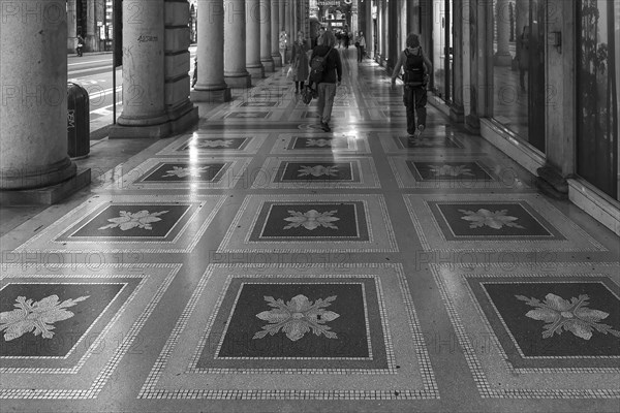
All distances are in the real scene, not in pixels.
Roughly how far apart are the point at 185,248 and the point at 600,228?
11.2ft

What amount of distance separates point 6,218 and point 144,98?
5076 mm

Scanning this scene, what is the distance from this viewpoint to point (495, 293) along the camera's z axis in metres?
4.11

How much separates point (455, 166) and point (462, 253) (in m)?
3.37

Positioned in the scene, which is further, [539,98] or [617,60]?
[539,98]

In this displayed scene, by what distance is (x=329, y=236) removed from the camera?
534 centimetres

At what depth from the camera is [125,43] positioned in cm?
1041

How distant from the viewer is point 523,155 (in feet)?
26.2

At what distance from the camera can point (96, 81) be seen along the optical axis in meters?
25.1

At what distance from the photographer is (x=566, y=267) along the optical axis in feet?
14.9

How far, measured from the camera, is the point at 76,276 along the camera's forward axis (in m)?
4.48

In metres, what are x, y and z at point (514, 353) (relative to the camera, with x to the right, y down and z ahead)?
(1.04, 0.75, 3.33)

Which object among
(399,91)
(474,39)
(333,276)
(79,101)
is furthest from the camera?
(399,91)

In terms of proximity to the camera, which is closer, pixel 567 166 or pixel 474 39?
pixel 567 166

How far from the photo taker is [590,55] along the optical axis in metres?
5.91

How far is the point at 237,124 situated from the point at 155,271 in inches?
313

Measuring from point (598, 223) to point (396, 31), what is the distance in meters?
22.5

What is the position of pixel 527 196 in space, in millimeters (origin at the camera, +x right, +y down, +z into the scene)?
(2197, -99, 6582)

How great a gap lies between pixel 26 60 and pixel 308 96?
641 cm

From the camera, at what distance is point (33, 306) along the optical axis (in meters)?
3.95

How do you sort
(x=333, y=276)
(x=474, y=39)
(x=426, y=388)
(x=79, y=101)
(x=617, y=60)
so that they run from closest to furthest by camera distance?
(x=426, y=388), (x=333, y=276), (x=617, y=60), (x=79, y=101), (x=474, y=39)

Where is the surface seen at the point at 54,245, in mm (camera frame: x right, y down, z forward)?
(-2031, 308, 5176)
